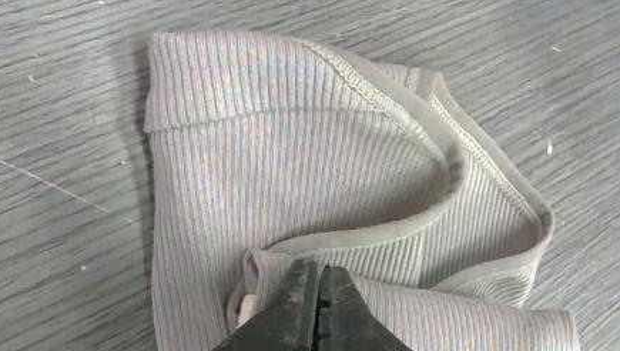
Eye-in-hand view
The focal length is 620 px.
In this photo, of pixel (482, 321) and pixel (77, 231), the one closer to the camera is pixel (77, 231).
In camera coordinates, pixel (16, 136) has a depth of 135 millimeters.
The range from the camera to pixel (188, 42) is 141 millimeters.
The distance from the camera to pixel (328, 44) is 167 millimeters.
